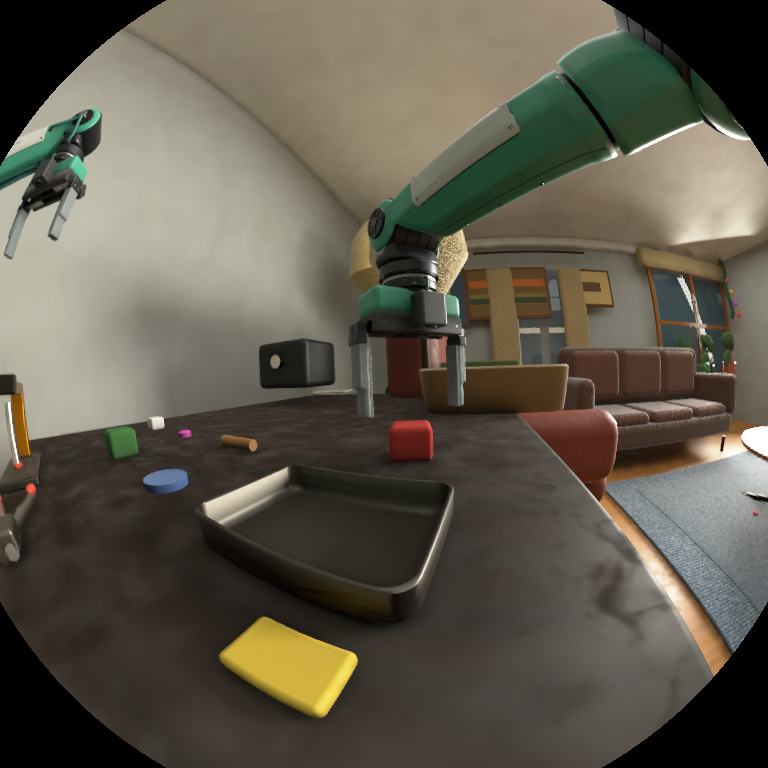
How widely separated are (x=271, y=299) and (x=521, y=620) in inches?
66.08

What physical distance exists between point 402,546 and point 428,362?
2.437 feet

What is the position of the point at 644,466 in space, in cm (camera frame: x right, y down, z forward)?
(237.2, 75.1, 150.4)

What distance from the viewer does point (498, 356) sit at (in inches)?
119.56

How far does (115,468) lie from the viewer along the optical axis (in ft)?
0.618

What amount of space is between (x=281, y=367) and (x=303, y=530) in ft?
2.512

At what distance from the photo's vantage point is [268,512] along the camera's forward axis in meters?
0.156

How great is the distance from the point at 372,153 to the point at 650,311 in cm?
416.4

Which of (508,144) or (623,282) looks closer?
(508,144)

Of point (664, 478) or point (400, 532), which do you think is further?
point (664, 478)

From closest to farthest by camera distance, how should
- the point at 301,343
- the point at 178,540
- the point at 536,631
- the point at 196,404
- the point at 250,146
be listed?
the point at 536,631 < the point at 178,540 < the point at 301,343 < the point at 196,404 < the point at 250,146

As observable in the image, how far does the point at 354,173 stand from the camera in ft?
5.962

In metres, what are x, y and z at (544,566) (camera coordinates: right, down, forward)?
(0.076, 0.087, 0.089)

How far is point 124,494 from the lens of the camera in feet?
0.461

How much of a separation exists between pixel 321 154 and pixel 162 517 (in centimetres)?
239.9

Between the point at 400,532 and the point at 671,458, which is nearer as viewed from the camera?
the point at 400,532

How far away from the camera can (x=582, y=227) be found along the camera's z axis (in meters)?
2.300

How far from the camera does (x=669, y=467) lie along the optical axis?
1300 mm

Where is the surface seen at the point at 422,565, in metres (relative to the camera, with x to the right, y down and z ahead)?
(0.014, 0.066, 0.080)

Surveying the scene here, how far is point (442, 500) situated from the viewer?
0.156 meters

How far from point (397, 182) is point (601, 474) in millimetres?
2626

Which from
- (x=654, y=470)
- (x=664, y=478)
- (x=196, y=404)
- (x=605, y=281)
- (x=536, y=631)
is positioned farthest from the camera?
(x=605, y=281)

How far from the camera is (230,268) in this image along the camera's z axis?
1126 mm
